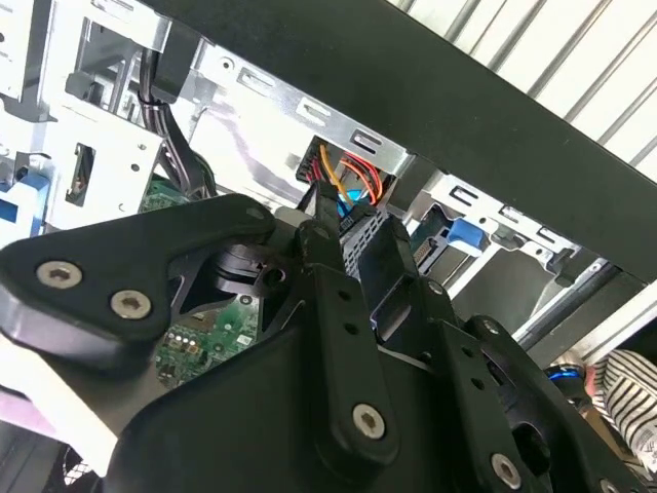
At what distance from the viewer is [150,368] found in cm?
7.0

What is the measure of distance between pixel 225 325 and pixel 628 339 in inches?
28.41

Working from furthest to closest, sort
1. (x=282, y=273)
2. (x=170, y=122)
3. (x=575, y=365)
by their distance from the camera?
(x=575, y=365), (x=170, y=122), (x=282, y=273)

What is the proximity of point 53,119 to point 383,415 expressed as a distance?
157 millimetres

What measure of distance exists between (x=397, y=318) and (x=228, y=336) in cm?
32.7

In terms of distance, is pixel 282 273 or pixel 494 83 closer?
pixel 282 273

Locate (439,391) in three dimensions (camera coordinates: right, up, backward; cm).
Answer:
(2.4, -3.1, -8.5)

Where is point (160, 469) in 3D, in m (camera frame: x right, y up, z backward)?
(-0.021, -0.028, -0.051)

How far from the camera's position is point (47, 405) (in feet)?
0.203

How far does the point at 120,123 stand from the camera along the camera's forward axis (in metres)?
0.150

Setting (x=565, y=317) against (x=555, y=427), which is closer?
(x=555, y=427)

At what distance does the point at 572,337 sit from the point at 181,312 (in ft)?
0.634

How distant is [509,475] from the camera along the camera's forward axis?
0.216 ft

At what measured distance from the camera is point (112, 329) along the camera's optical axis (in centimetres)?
6.2

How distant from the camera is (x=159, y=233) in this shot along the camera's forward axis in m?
0.086

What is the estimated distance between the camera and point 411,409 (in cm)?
7.9

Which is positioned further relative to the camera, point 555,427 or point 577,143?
point 577,143

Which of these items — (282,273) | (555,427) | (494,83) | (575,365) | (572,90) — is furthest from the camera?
(575,365)

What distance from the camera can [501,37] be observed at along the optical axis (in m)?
0.289

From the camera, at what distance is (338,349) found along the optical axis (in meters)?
0.074

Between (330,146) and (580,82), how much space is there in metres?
0.246

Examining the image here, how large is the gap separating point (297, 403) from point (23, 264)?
5.0cm

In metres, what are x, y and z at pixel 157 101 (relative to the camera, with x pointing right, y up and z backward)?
(-0.072, 0.061, -0.173)
